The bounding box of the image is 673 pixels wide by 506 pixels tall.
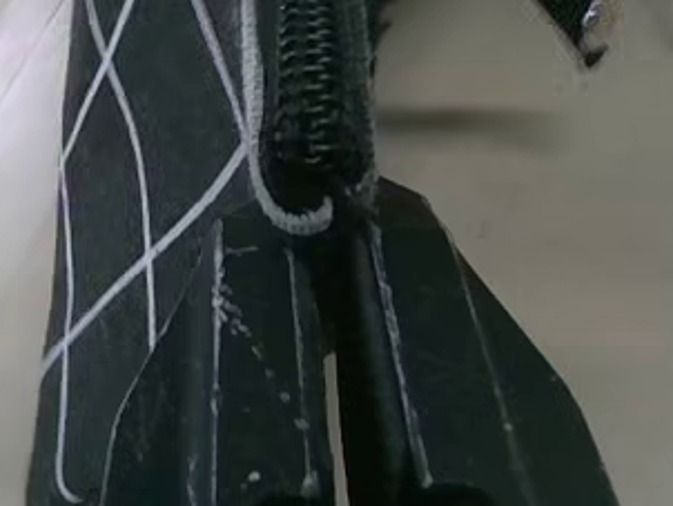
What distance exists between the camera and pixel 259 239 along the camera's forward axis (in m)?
0.076

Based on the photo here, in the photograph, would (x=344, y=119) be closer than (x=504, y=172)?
Yes

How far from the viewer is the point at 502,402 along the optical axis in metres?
0.066

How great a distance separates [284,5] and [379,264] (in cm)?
2.7

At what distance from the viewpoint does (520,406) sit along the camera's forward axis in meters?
0.067

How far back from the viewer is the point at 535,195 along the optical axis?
0.526ft

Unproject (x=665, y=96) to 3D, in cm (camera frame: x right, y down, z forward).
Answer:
(5.8, -2.8, 16.2)

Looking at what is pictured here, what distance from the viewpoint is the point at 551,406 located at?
0.068 meters

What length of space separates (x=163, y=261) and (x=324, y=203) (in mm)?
61

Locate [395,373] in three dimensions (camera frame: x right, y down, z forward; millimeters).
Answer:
(4, 9, 66)

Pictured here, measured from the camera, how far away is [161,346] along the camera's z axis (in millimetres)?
70

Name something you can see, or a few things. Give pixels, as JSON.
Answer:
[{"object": "grid pouch", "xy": [168, 56]}]

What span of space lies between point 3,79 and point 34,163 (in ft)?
0.124

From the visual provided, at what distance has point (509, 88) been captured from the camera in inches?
6.83

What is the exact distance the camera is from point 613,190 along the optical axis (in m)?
0.156

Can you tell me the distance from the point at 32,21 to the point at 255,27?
0.180m
